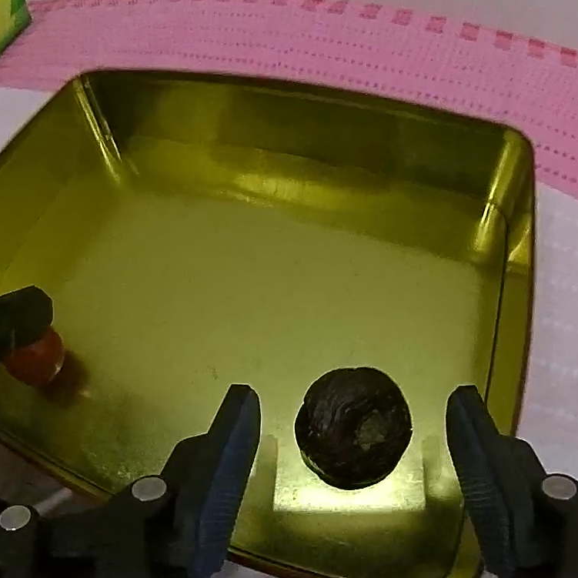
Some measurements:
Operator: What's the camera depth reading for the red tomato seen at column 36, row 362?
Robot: 153 millimetres
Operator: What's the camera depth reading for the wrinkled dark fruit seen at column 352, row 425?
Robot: 141 millimetres
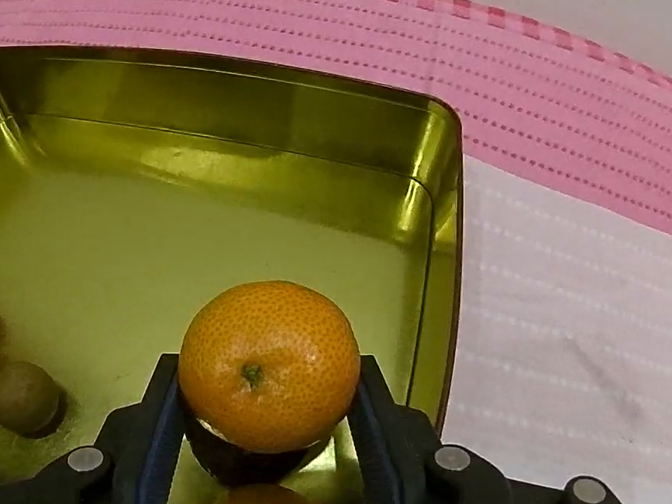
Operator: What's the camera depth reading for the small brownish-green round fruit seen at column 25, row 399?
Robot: 137 millimetres
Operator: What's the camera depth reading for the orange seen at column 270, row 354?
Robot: 98 millimetres
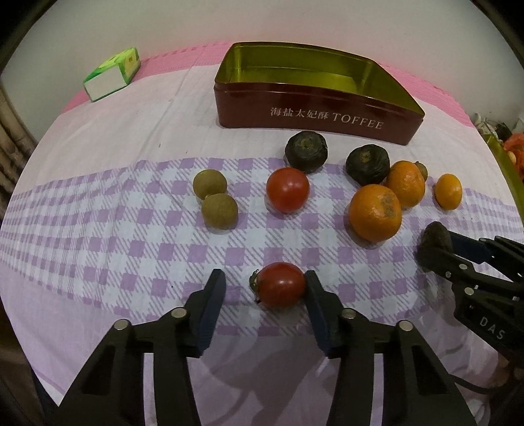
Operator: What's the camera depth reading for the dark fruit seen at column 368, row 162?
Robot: 148 millimetres
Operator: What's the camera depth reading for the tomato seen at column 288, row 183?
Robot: 134 millimetres
